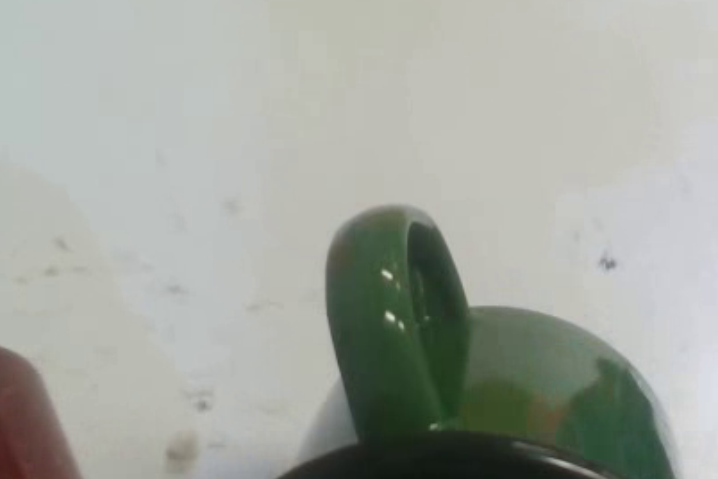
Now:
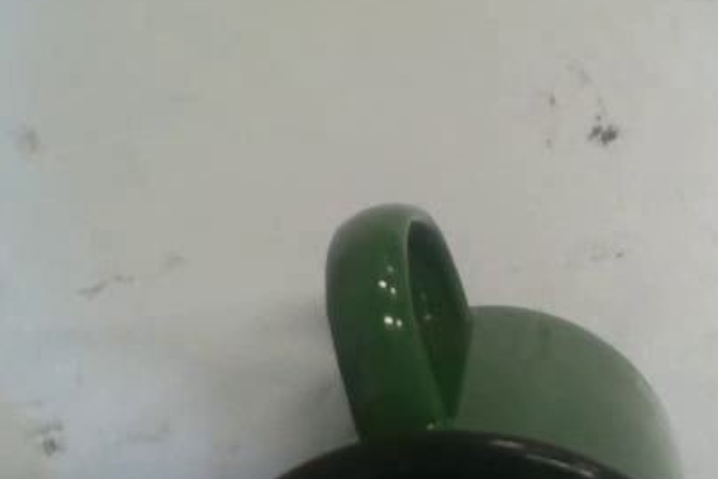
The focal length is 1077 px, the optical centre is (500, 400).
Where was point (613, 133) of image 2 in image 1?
[614, 263]
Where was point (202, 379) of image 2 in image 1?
[314, 378]
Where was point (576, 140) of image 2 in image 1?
[588, 265]
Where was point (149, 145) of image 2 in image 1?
[308, 221]
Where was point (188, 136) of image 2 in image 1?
[336, 220]
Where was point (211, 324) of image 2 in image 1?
[327, 342]
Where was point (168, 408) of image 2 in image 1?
[288, 393]
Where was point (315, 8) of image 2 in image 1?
[433, 155]
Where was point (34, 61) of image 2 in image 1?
[243, 156]
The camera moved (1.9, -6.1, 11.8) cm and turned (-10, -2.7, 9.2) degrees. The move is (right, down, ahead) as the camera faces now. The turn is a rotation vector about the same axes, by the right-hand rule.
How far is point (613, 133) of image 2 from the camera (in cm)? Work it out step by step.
Same point in image 1: (614, 263)
Lens distortion: small
Corrected for the turn = (614, 263) rotated by (10, 2.7, -9.2) degrees = (631, 43)
Parallax in y = 43 - 133 = -90 px
Pixels from centre = 43 - 400 = -357 px
Depth = (focal length * move down - pixels from centre * move ahead) / parallax = (1077 * (-6.1) - (-357) * 11.8) / (-90) = (-6569.7 - (-4212.6)) / (-90) = -2357.1 / (-90) = 26.2 cm
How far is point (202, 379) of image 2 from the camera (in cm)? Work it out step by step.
Same point in image 1: (314, 378)
Lens distortion: small
Corrected for the turn = (314, 378) rotated by (10, 2.7, -9.2) degrees = (347, 216)
Parallax in y = 216 - 379 = -163 px
Pixels from centre = 216 - 400 = -184 px
Depth = (focal length * move down - pixels from centre * move ahead) / parallax = (1077 * (-6.1) - (-184) * 11.8) / (-163) = (-6569.7 - (-2171.2)) / (-163) = -4398.5 / (-163) = 27.0 cm
